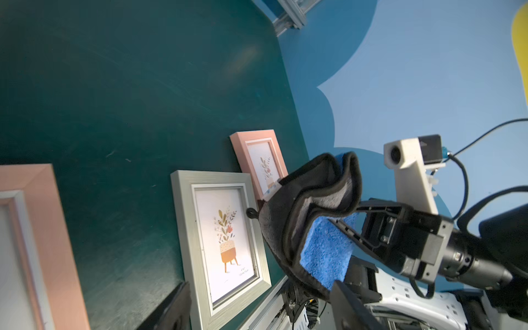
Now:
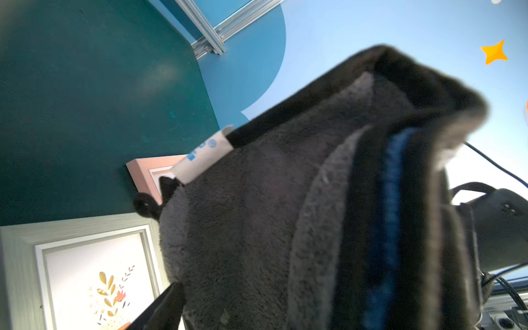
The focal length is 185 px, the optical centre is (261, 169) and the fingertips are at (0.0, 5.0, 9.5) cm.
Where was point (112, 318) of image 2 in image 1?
[226, 241]
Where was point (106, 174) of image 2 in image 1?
[218, 143]
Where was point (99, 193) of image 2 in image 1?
[215, 156]
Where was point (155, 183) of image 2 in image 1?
[248, 152]
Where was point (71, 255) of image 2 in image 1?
[206, 194]
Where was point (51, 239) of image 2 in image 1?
[197, 182]
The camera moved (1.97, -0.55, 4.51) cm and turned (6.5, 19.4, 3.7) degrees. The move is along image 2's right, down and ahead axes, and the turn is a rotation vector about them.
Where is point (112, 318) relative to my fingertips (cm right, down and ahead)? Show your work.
In image 1: (226, 241)
Lens distortion: small
Without the rotation = (226, 241) rotated by (-6.5, -19.4, -3.7) degrees = (156, 283)
Shift in x = 156 - 112 = 44 px
Pixels from centre = 156 - 261 = -105 px
Depth = (focal length · move right - pixels from centre · move ahead) / shift = (185 · 1.97 - (-105) · 4.51) / 44 = (364.45 - (-473.55)) / 44 = 838 / 44 = 19.0 cm
Right of the camera ≈ -15.4 cm
Down from the camera ≈ 14.3 cm
Offset = (right, down, depth) - fingertips = (-15.4, 14.3, 19.0) - (0.0, 5.0, 9.5) = (-15.4, 9.3, 9.5) cm
Between the fingers? no
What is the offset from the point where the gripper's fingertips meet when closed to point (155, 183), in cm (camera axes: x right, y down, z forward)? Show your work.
In image 1: (248, 152)
Lens distortion: small
Without the rotation = (248, 152) rotated by (-6.5, -19.4, -3.7) degrees = (181, 176)
Shift in x = 181 - 155 = 26 px
Pixels from centre = 181 - 261 = -80 px
Depth = (focal length · move right - pixels from centre · move ahead) / shift = (185 · 1.97 - (-80) · 4.51) / 26 = (364.45 - (-360.8)) / 26 = 725.25 / 26 = 27.9 cm
Right of the camera ≈ -16.0 cm
Down from the camera ≈ 1.8 cm
Offset = (right, down, depth) - fingertips = (-16.0, 1.8, 27.9) - (0.0, 5.0, 9.5) = (-16.0, -3.2, 18.4) cm
Between the fingers? no
